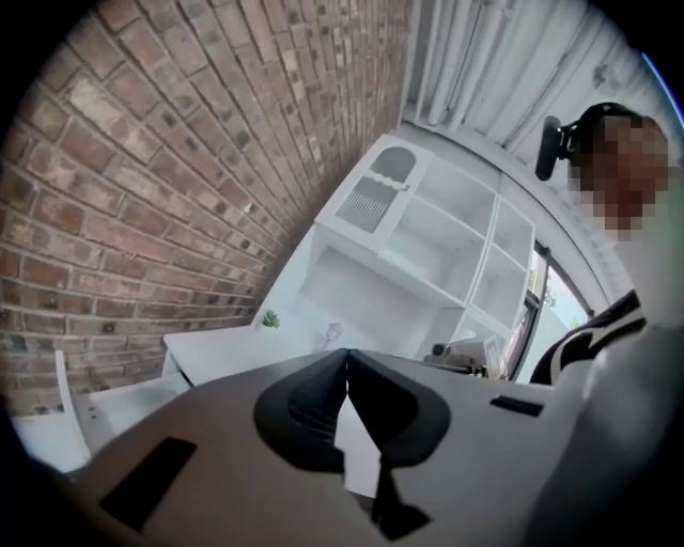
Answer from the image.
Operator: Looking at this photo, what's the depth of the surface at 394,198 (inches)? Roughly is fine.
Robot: Roughly 25 in.
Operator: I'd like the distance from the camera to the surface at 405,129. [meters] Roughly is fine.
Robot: Estimated at 1.18 m.
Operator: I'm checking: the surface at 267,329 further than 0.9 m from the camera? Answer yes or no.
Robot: no
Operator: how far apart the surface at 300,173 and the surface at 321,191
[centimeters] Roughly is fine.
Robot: About 22 cm, straight-line.
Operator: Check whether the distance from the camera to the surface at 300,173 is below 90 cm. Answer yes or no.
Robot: yes
